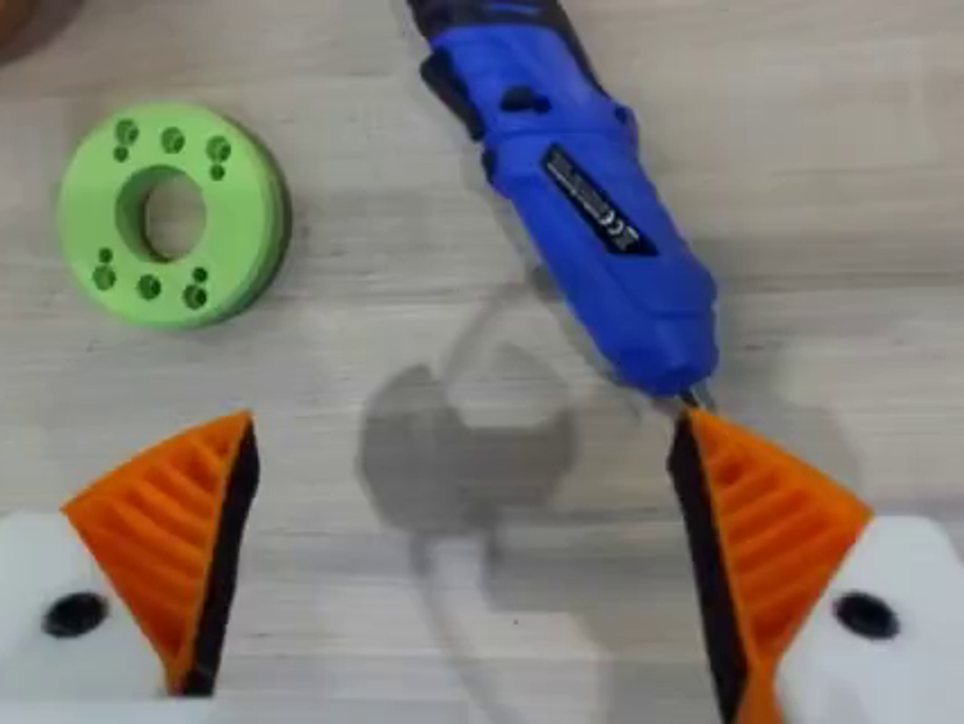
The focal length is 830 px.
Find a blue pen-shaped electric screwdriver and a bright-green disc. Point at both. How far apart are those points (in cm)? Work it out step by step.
Blue pen-shaped electric screwdriver: at (508, 71), depth: about 27.9 cm
Bright-green disc: at (159, 143), depth: about 32.2 cm
Gap across the image: about 13.3 cm
Depth gap = 32.2 - 27.9 = 4.3 cm
Straight-line distance = sqrt(gap across the image^2 + depth gap^2) = sqrt(13.3^2 + 4.3^2) = 14.0 cm
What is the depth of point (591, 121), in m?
0.28
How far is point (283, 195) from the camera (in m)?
0.34
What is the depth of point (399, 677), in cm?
34.6
